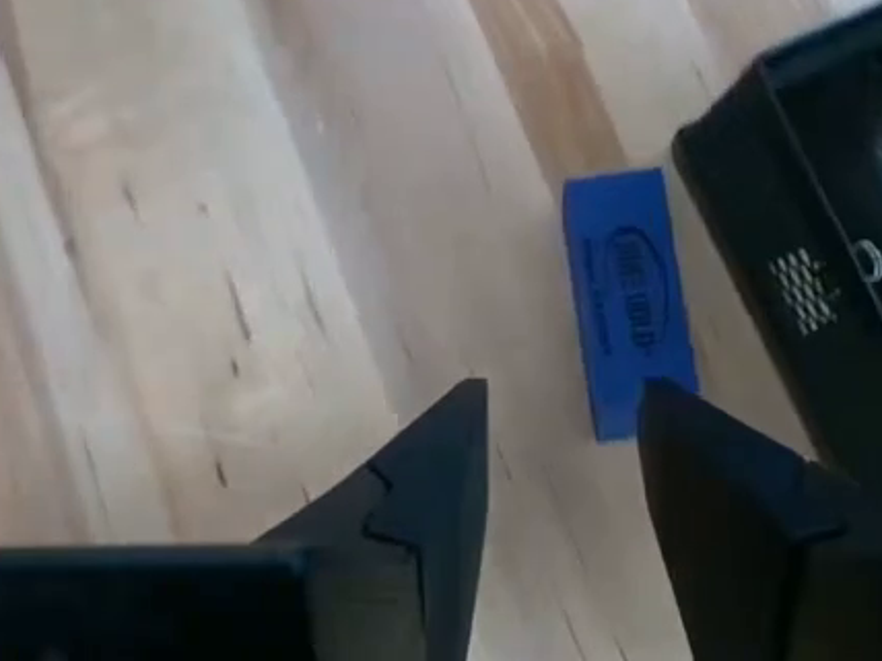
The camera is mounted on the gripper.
The small blue eraser-like block, relative to the gripper: left side or right side?
Answer:
Looks like right.
Forward distance along the gripper's pointing direction, fingertips to the small blue eraser-like block?
Answer:
About 0.6 in.
